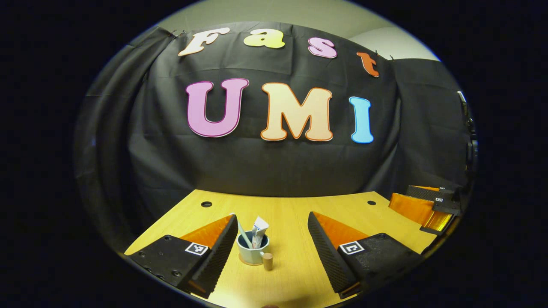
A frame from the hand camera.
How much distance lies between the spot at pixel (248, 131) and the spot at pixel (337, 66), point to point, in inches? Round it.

25 in

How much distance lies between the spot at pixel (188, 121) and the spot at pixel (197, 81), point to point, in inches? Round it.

9 in

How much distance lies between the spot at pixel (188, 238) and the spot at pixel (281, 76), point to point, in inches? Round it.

27 in

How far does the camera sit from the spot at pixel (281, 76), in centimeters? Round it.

54 cm

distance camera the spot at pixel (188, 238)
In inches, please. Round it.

3 in

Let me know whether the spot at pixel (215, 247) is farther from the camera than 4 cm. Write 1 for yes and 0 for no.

1

